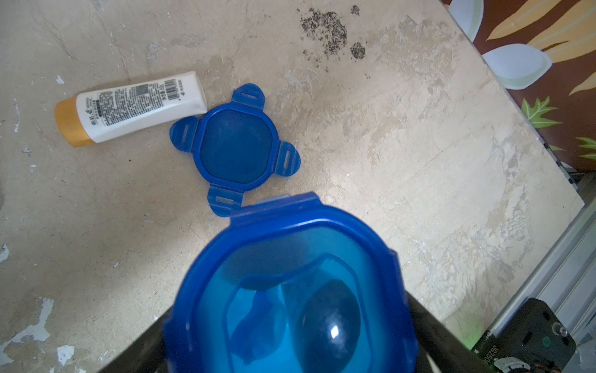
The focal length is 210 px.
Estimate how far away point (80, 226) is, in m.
0.19
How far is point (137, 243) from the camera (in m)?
0.20
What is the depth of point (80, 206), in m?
0.19
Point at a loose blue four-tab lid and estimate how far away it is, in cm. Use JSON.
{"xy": [237, 146], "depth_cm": 21.1}
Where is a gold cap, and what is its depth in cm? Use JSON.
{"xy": [73, 122], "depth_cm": 17.7}
